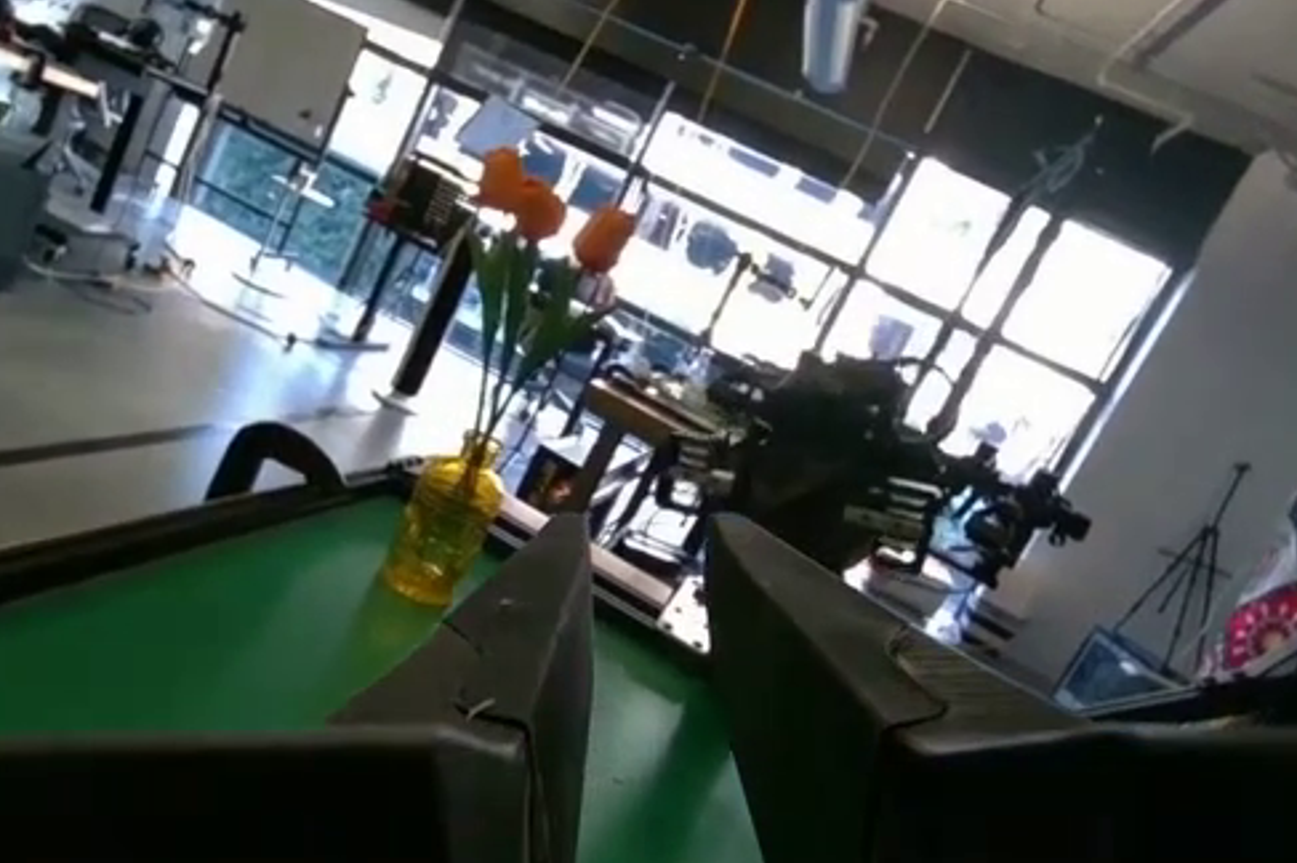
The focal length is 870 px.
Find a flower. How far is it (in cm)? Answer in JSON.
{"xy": [603, 238], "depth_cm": 54.7}
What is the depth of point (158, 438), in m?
2.731
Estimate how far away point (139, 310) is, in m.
3.754
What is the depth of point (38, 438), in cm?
237.9
